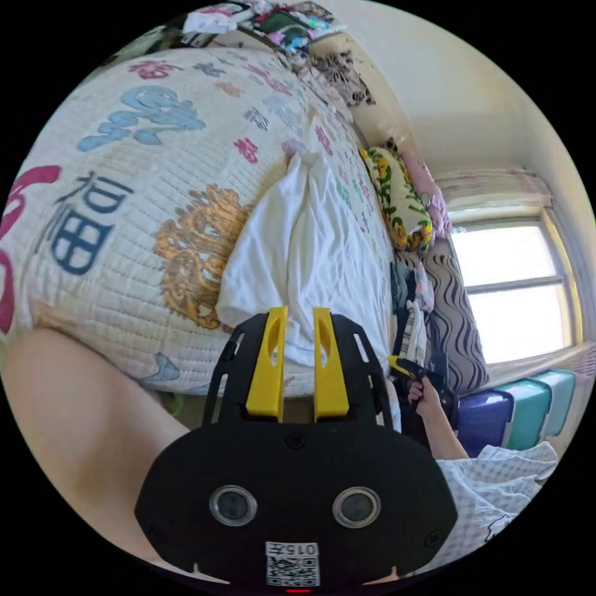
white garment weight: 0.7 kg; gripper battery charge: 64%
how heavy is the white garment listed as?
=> 0.7 kg
How far away from the viewer does the white shirt at (310, 243) sit, in mm? A rough figure will do.
=> 293 millimetres
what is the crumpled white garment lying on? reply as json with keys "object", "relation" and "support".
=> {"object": "white garment", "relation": "on", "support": "bed"}
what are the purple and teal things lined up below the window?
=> plastic storage bins
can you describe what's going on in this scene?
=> it's a bedroom seen through a round fisheye view, with a black and yellow gripper reaching toward a piece of clothing on a big patterned bed. someone's bare leg and a hand holding a tool are also in view. there's a bright window on the right and piles of fabric around the room.
Does the gap between the lens and the surface at (401, 183) exceed 800 millimetres?
=> yes
how much further is the surface at (210, 200) than the surface at (217, 443) from the cam
(in mm) A rough figure will do.
=> 126 millimetres
